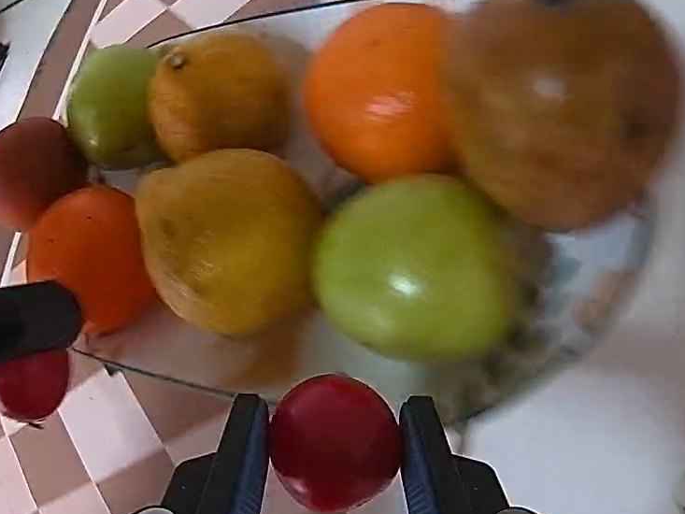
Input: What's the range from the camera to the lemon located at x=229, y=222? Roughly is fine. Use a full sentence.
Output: The camera depth at the lemon located at x=229, y=222 is 17 cm.
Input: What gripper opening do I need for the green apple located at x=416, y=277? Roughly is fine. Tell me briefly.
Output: The green apple located at x=416, y=277 is roughly 6 cm across.
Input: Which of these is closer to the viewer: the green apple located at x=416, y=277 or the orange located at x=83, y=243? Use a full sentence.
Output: For the green apple located at x=416, y=277 versus the orange located at x=83, y=243, closer to the camera is the green apple.
